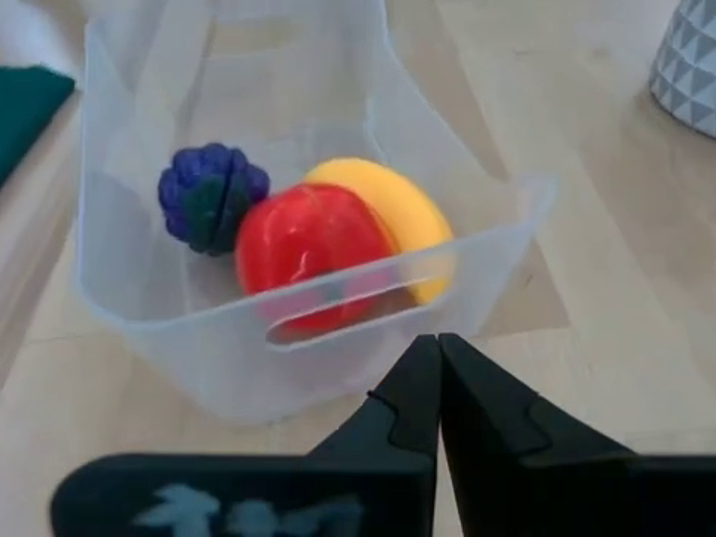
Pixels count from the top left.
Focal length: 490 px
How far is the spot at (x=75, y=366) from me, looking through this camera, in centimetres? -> The depth is 20.3 cm.
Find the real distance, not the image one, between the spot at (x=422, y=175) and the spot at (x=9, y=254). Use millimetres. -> The distance is about 212 mm.
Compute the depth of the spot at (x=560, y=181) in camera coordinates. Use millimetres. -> About 268 mm from the camera.
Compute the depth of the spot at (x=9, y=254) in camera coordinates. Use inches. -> That's 9.6 in.
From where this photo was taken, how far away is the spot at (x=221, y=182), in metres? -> The spot at (x=221, y=182) sits about 0.202 m away.
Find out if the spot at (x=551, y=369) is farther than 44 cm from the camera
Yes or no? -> No
